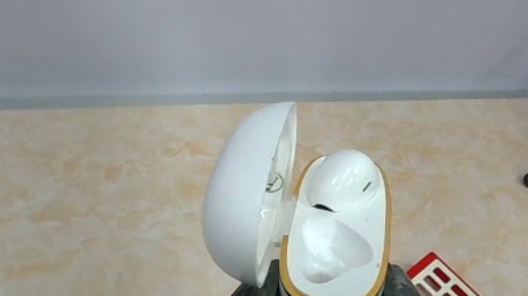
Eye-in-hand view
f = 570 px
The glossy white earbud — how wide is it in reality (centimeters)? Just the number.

1.7

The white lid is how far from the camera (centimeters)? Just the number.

11.0

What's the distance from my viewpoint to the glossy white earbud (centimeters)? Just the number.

13.1

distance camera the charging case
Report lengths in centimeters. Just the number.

11.5

